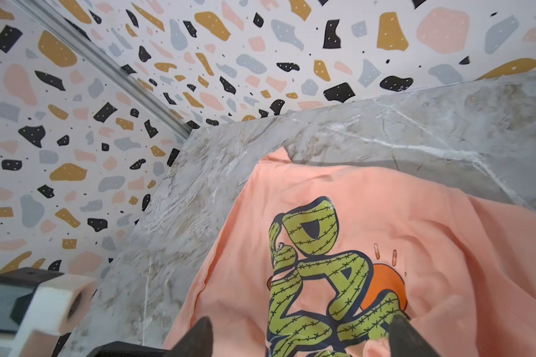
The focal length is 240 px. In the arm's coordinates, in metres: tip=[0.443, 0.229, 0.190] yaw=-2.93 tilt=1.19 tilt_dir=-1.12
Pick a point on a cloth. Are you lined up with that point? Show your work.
Cloth: at (343, 246)
Spot straight below the gripper: (370, 352)
Error right in the picture ≈ -0.035 m
Error up in the picture ≈ 0.108 m
Picture right, in the arm's axes = (cos(yaw), sin(yaw)) = (cos(-2.93), sin(-2.93)) = (-0.978, -0.210)
Picture up, in the arm's axes = (-sin(yaw), cos(yaw)) = (0.210, -0.978)
Move = error right * picture right + error up * picture up = -0.035 * (-0.978, -0.210) + 0.108 * (0.210, -0.978) = (0.057, -0.098) m
Goal = tip + move = (0.443, 0.229) + (0.057, -0.098) = (0.500, 0.131) m
Length of the move = sqrt(0.057^2 + (-0.098)^2) = 0.113 m
Lined up (within 0.02 m)? 0.113 >= 0.02, so no
